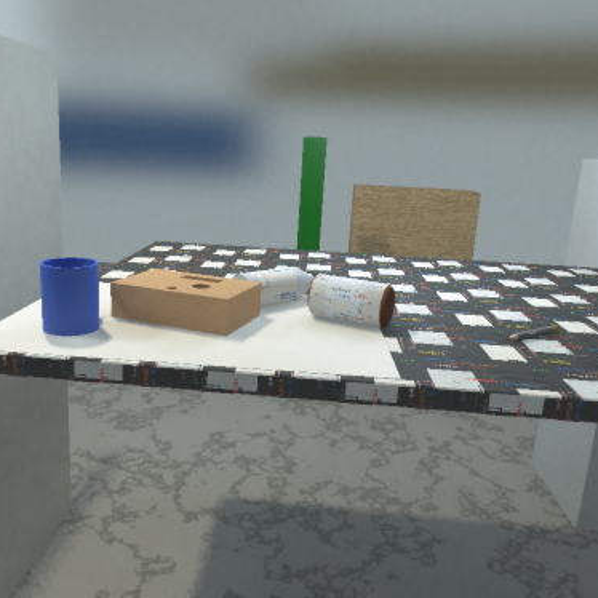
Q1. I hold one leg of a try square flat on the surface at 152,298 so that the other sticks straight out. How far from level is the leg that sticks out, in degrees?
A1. 1°

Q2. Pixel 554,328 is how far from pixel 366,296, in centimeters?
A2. 30 centimeters

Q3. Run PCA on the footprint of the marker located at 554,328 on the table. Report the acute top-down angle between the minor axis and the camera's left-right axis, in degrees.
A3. 53°

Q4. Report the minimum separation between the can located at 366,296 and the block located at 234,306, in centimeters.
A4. 7 centimeters

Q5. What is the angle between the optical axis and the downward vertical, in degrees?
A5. 76°

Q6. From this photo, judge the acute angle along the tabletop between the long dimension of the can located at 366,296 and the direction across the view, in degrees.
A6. 25°

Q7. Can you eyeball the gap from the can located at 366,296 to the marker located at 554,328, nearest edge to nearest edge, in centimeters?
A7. 17 centimeters

